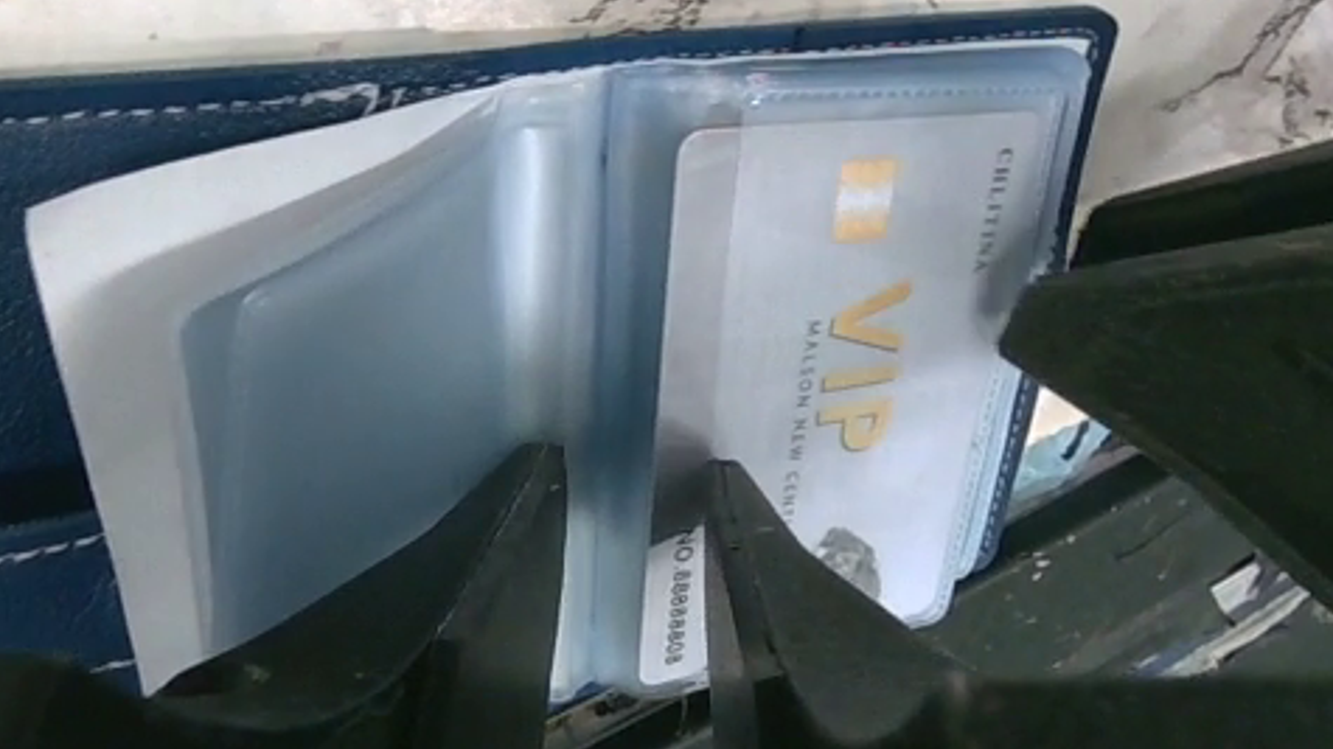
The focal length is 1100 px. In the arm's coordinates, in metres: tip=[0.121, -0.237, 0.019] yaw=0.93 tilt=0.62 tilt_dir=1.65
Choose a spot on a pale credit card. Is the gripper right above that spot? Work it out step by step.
Pale credit card: pixel (851, 256)
Where the gripper would land: (622, 485)
Offset right in the image ≈ 0.031 m
Offset up in the image ≈ 0.030 m
Image right, in the arm's axes = (cos(yaw), sin(yaw)) = (cos(0.93), sin(0.93)) = (0.598, 0.802)
Image up, in the arm's axes = (-sin(yaw), cos(yaw)) = (-0.802, 0.598)
Move = offset right · image right + offset up · image up = 0.031 · (0.598, 0.802) + 0.030 · (-0.802, 0.598) = (-0.006, 0.043) m
Target = tip + move = (0.121, -0.237) + (-0.006, 0.043) = (0.115, -0.194) m
Distance to move = √((-0.006)² + 0.043²) = 0.043 m
Lined up (within 0.02 m)? 0.043 ≥ 0.02, so no
